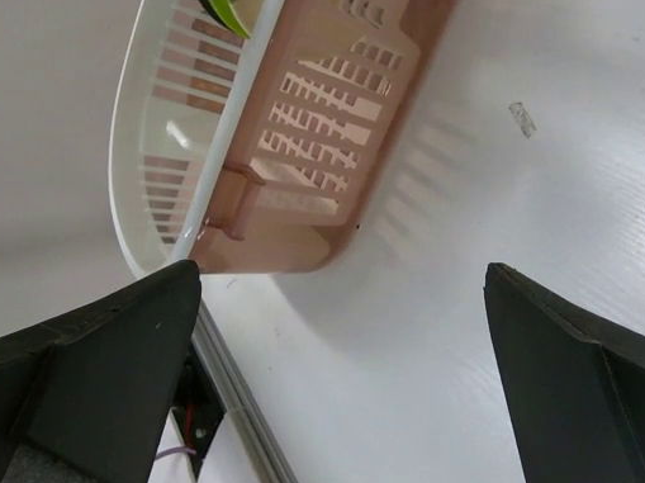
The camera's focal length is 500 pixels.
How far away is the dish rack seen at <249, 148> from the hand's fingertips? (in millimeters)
Around 213 millimeters
